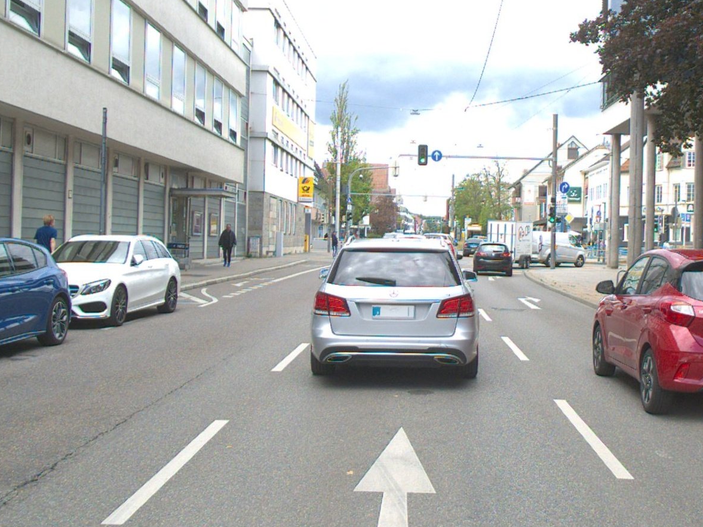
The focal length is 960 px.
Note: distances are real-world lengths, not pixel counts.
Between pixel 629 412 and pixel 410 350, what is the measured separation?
7.01 feet

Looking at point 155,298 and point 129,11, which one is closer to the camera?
point 155,298

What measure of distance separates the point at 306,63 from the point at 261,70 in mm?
18599

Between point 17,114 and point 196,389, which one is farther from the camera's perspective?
point 17,114

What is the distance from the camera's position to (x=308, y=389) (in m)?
9.70

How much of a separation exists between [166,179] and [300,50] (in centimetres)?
3300

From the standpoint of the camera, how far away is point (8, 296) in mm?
12072

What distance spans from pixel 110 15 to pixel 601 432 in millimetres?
22643

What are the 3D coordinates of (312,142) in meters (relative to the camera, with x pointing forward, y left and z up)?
(74.67, 3.03, 8.94)

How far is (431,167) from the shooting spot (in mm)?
50226

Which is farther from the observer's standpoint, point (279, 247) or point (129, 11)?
point (279, 247)

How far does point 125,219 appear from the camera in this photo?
3167cm

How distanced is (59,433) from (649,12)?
15.5 metres

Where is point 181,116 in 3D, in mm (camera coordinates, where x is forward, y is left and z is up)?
(34622, 5998, 4982)

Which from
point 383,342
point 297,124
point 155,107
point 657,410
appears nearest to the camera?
point 657,410

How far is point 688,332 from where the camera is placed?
8.01m

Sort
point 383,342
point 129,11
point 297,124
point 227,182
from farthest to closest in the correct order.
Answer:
point 297,124, point 227,182, point 129,11, point 383,342

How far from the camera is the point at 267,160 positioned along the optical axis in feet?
178

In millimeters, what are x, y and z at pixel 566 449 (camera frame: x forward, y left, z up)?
(7059, -1587, -1313)

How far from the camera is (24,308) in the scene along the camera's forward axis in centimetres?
1258

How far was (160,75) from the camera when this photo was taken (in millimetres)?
32516

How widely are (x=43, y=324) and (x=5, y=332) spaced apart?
1188mm

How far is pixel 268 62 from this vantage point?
53.8 m
